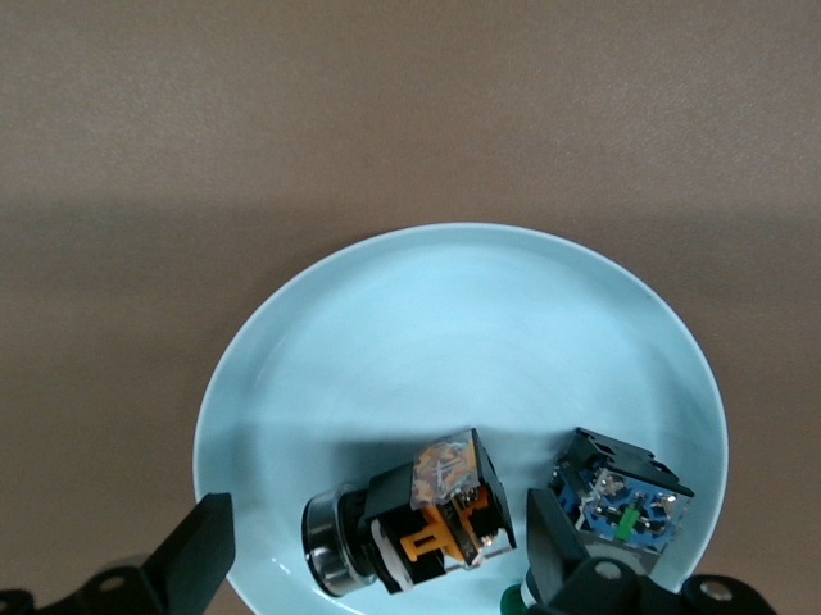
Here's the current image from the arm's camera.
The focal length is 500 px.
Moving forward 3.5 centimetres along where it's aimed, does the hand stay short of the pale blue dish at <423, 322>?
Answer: Nope
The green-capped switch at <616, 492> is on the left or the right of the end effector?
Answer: right
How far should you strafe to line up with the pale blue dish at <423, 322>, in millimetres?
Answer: right: 14
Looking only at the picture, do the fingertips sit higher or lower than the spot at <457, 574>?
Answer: Higher
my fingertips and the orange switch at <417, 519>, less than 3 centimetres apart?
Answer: Yep
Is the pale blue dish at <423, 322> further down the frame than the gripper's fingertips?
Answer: Nope
